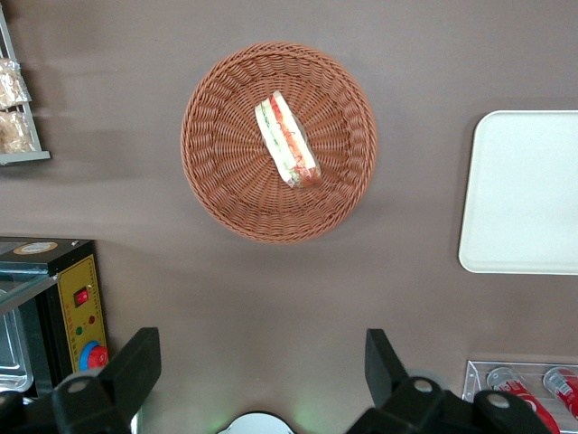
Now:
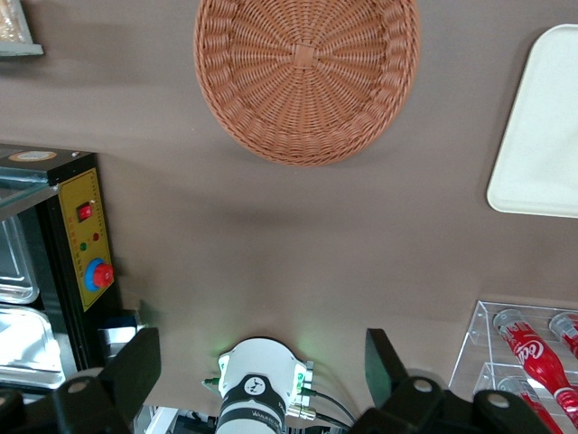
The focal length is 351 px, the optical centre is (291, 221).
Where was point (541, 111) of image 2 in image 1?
[494, 181]
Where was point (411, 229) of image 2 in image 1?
[393, 294]
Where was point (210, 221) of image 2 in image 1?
[202, 298]
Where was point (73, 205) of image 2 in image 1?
[71, 291]
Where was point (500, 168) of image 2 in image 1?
[467, 233]
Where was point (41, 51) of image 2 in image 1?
[48, 156]
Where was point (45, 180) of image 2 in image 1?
[46, 271]
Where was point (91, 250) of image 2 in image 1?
[87, 333]
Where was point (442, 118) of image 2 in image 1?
[407, 192]
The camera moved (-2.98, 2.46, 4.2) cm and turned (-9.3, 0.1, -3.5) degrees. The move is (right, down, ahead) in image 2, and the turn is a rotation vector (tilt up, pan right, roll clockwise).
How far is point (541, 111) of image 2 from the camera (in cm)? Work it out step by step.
Match in image 1: (494, 181)
Lens distortion: small
Corrected for the turn = (494, 181) rotated by (9.3, -0.1, 3.5) degrees = (503, 135)
Parallax in x = 503 - 541 = -38 px
Pixels from centre = 503 - 291 = 212 px
Depth = (focal length * move right - pixels from centre * move ahead) / parallax = (351 * (-2.98) - 212 * 4.2) / (-38) = (-1045.98 - 890.4) / (-38) = -1936.38 / (-38) = 51.0 cm
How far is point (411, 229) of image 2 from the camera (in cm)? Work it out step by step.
Match in image 1: (393, 294)
Lens distortion: small
Corrected for the turn = (393, 294) rotated by (9.3, -0.1, 3.5) degrees = (387, 242)
Parallax in x = 387 - 411 = -24 px
Pixels from centre = 387 - 291 = 96 px
Depth = (focal length * move right - pixels from centre * move ahead) / parallax = (351 * (-2.98) - 96 * 4.2) / (-24) = (-1045.98 - 403.2) / (-24) = -1449.18 / (-24) = 60.4 cm
